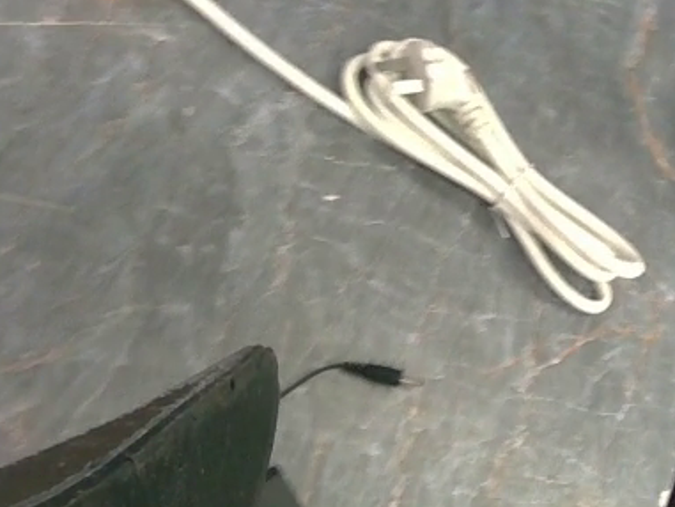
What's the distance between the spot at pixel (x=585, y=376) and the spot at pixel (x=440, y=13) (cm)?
They're about 21.3 cm apart.
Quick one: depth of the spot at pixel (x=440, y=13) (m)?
Depth: 0.422 m.
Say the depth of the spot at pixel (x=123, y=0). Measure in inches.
About 15.1 in from the camera.
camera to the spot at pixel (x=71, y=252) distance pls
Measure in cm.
Maybe 34.7 cm.
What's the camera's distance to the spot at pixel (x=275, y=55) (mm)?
Around 384 mm.
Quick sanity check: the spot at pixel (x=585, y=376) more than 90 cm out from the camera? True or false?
False
